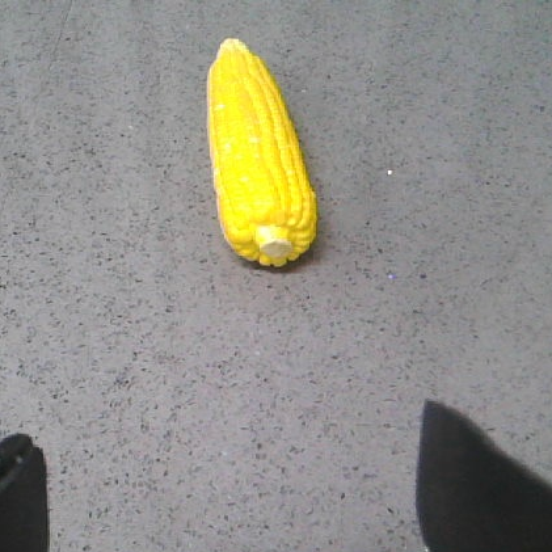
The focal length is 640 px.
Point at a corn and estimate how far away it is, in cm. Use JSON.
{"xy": [261, 182], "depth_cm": 32.1}
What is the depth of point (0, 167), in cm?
38.9
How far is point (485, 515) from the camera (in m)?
0.092
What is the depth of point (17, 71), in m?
0.444
